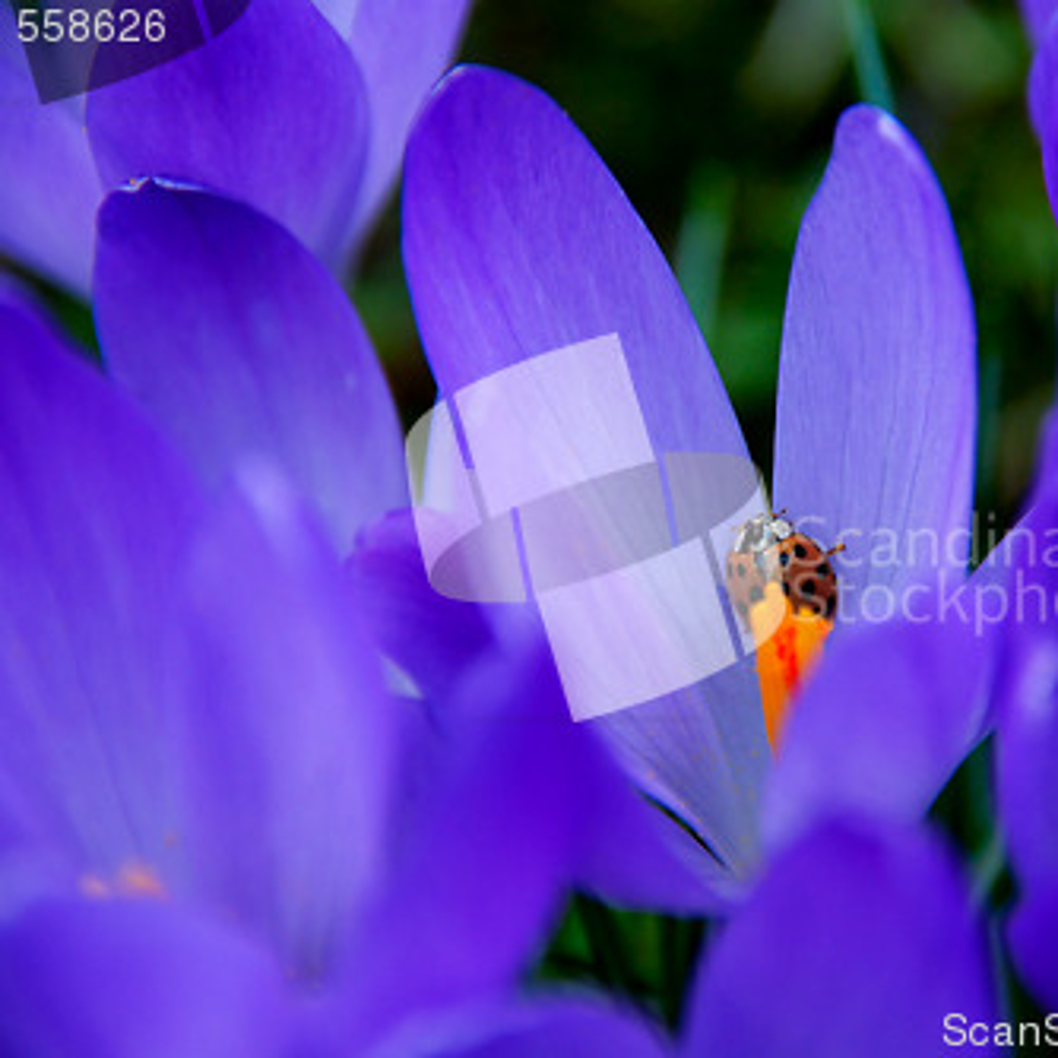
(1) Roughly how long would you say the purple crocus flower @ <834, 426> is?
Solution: Approx. 4.2 cm
